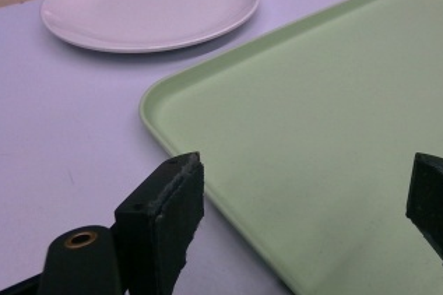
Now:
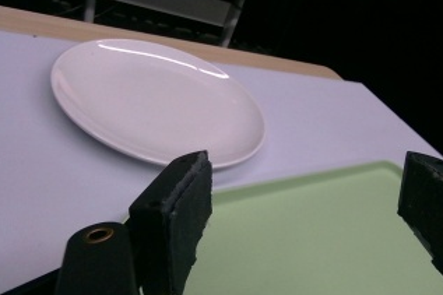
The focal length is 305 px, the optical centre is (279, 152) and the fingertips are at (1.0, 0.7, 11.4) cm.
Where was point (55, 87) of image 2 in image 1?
[47, 24]
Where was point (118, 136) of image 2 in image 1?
[120, 43]
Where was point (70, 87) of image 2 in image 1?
[64, 23]
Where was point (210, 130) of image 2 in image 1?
[203, 12]
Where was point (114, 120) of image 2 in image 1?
[113, 34]
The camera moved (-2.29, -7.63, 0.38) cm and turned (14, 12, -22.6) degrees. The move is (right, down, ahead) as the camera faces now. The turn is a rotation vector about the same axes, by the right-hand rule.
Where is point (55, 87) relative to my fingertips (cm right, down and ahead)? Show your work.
In image 1: (47, 24)
Lens distortion: small
Without the rotation = (47, 24) rotated by (-14, -12, 22.6) degrees = (26, -5)
Parallax in y = -5 - 87 = -92 px
Pixels from centre = -5 - 152 = -157 px
Depth = (focal length * move down - pixels from centre * move ahead) / parallax = (305 * (-7.63) - (-157) * 0.38) / (-92) = (-2327.15 - (-59.66)) / (-92) = -2267.49 / (-92) = 24.6 cm
Right of the camera ~ -18.3 cm
Down from the camera ~ -5.4 cm
From the fingertips = (right, down, depth) - fingertips = (-18.3, -5.4, 24.6) - (1.0, 0.7, 11.4) = (-19.3, -6.1, 13.2) cm
Is that point where the fingertips would close? no
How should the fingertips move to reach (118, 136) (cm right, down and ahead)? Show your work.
In image 1: (120, 43)
Lens distortion: small
Without the rotation = (120, 43) rotated by (-14, -12, 22.6) degrees = (92, 46)
Parallax in y = 46 - 136 = -90 px
Pixels from centre = 46 - 152 = -106 px
Depth = (focal length * move down - pixels from centre * move ahead) / parallax = (305 * (-7.63) - (-106) * 0.38) / (-90) = (-2327.15 - (-40.28)) / (-90) = -2286.87 / (-90) = 25.4 cm
Right of the camera ~ -13.6 cm
Down from the camera ~ -1.4 cm
From the fingertips = (right, down, depth) - fingertips = (-13.6, -1.4, 25.4) - (1.0, 0.7, 11.4) = (-14.6, -2.1, 14.0) cm
Is that point where the fingertips would close? no
